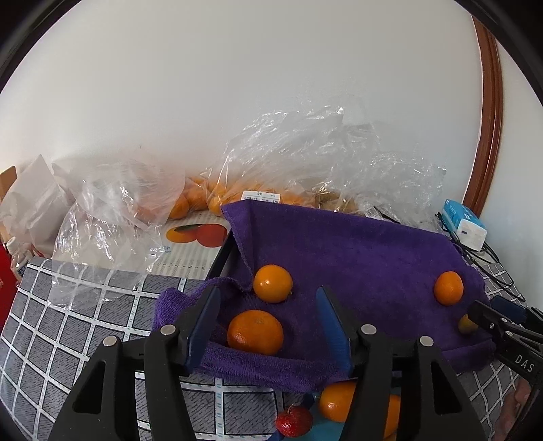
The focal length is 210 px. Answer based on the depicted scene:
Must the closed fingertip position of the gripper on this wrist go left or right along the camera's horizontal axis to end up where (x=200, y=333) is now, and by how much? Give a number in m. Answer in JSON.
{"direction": "left", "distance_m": 0.028}

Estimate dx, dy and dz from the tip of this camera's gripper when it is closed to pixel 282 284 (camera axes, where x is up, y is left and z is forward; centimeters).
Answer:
(-0.6, -1.2, 4.1)

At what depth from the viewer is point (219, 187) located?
0.999 ft

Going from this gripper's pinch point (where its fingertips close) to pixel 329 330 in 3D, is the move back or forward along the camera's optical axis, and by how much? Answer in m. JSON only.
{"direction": "back", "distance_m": 0.044}

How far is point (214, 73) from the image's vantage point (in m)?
0.27

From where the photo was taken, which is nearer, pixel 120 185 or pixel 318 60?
pixel 120 185

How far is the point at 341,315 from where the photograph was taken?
0.277 ft

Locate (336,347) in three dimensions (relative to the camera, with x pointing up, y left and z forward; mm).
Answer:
(-47, -29, 75)

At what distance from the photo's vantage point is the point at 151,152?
13.24 inches

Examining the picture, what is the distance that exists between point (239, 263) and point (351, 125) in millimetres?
320

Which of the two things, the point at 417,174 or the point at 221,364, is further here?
the point at 417,174

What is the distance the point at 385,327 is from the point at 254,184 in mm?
258

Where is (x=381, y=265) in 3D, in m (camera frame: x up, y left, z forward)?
(-0.038, -0.143, 0.236)

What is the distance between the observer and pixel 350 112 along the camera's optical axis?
0.32 meters

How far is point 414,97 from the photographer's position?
28.9 centimetres

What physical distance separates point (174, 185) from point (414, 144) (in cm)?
48.1

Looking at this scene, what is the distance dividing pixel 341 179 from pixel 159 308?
1.052ft

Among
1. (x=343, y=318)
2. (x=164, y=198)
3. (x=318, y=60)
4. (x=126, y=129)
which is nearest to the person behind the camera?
(x=343, y=318)

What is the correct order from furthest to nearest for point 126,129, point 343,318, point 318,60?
point 126,129 → point 318,60 → point 343,318

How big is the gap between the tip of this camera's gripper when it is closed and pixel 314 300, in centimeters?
7.6

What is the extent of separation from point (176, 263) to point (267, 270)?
0.368 ft

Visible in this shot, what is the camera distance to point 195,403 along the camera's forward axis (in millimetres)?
102

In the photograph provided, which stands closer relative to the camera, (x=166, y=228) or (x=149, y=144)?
(x=166, y=228)

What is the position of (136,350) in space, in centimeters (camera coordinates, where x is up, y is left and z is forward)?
(-4.6, 5.2, 6.1)

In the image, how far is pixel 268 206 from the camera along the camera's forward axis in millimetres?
270

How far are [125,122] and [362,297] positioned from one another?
1.591ft

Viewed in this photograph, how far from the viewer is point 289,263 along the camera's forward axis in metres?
0.23
